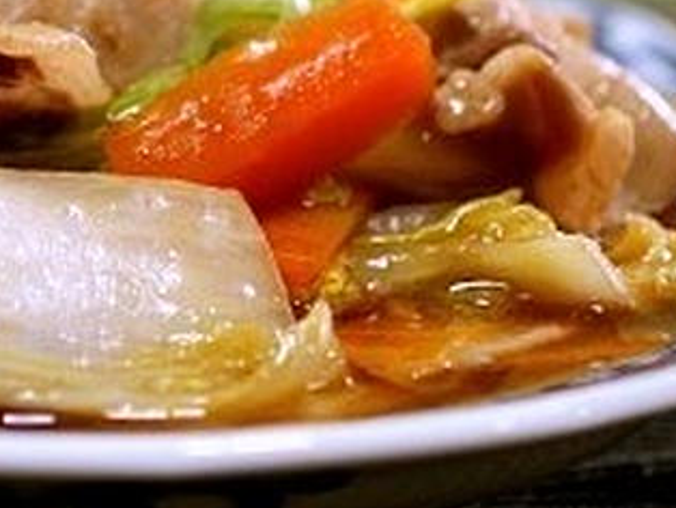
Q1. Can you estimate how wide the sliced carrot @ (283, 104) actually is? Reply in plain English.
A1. Just about 0.018 m.

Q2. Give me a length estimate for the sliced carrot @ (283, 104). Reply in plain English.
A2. Maybe 0.041 m.

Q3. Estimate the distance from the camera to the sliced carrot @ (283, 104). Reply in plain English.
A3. Roughly 0.369 m.

